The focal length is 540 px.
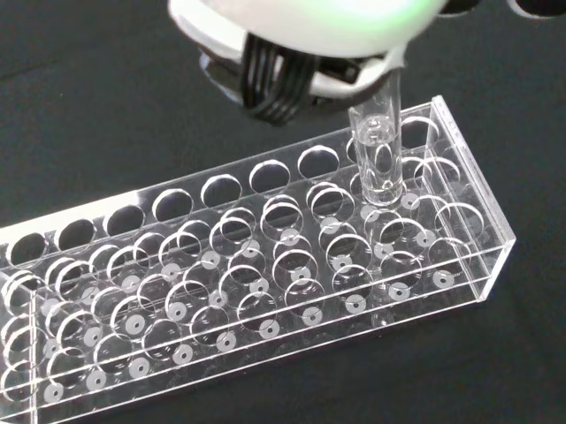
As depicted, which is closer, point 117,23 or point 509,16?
point 509,16

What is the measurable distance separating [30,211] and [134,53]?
5.56 inches

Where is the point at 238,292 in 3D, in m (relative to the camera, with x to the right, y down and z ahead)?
(-0.026, 0.044, 0.293)

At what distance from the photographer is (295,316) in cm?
29.2

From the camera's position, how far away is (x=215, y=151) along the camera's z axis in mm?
356

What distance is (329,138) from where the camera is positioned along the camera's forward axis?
0.259m

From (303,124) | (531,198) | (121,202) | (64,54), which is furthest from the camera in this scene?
(64,54)

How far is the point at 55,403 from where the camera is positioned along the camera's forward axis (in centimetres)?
29.0

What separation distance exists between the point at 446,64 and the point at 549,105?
0.069 m

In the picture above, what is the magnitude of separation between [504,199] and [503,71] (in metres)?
0.094

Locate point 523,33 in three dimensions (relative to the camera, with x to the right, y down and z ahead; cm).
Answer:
(15.7, -11.9, 36.1)

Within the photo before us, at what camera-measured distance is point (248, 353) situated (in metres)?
0.289

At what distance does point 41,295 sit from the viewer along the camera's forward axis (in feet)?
1.037

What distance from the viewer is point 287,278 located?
0.954ft

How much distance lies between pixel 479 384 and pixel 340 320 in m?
0.074

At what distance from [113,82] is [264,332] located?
0.225 m

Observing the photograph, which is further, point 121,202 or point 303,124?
point 303,124

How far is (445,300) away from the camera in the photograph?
0.939ft

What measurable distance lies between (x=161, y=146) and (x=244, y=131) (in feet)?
0.189

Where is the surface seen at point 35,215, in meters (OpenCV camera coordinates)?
(-0.162, 0.002, 0.355)

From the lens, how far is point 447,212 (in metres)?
0.262

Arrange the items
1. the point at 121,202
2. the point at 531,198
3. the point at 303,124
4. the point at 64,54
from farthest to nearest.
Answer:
1. the point at 64,54
2. the point at 303,124
3. the point at 531,198
4. the point at 121,202

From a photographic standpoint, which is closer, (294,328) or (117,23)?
(294,328)
